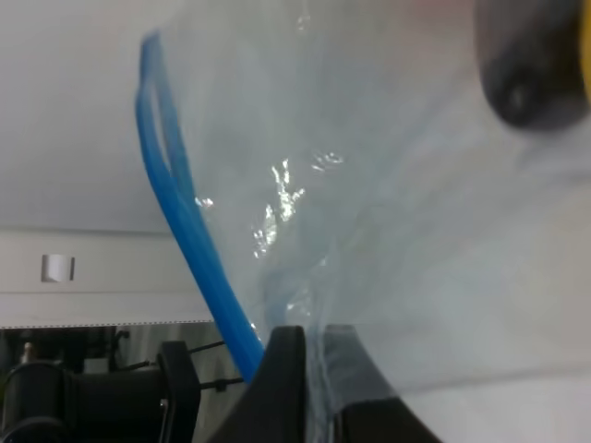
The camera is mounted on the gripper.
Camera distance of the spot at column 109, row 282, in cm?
152.6 cm from the camera.
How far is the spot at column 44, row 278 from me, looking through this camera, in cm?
I'd estimate 144.8 cm.
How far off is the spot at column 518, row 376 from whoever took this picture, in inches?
I'd say 3.9 in.
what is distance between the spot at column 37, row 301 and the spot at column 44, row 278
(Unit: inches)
My estimate is 3.4 in.
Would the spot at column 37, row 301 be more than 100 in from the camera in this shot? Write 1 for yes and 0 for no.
0
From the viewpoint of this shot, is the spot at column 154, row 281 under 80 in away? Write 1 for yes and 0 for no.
1
